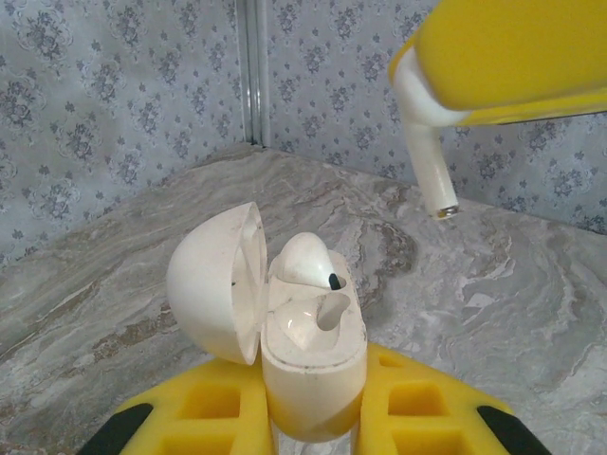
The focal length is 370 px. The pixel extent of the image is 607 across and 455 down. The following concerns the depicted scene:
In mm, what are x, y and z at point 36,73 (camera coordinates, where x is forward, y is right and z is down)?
(432, -319, -182)

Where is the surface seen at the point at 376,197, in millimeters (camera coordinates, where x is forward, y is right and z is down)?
(594, 108, -49)

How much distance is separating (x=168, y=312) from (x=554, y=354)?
0.386 m

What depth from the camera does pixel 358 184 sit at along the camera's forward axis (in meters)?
0.630

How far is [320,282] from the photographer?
8.5 cm

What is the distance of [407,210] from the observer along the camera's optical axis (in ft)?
1.850

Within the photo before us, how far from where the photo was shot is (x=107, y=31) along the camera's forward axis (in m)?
0.491

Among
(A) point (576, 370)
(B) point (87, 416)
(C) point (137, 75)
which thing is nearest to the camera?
(B) point (87, 416)

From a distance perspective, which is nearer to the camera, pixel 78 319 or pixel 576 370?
pixel 576 370

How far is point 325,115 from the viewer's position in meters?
0.739

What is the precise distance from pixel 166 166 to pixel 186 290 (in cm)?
63.4

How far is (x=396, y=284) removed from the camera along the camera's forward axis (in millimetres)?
429

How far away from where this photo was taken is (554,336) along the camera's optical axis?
0.373 metres

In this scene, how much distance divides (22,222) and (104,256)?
117mm

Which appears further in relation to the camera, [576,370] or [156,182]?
[156,182]

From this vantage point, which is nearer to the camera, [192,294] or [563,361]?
[192,294]

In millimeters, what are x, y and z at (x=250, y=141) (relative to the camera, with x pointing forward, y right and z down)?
(825, -127, -192)

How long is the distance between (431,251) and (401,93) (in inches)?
17.43

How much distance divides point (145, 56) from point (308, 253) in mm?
585

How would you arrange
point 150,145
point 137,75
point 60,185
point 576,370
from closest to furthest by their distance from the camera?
point 576,370
point 60,185
point 137,75
point 150,145

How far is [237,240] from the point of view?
2.84 inches

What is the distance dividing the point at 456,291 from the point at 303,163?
37.3cm

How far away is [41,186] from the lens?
47.0cm
